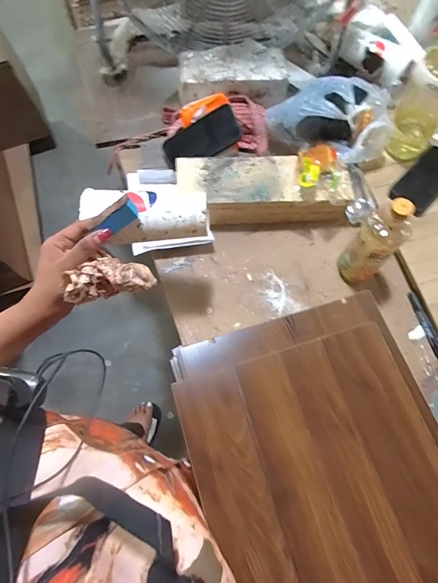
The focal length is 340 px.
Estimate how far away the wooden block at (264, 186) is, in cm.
67.7
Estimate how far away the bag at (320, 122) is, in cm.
68.2
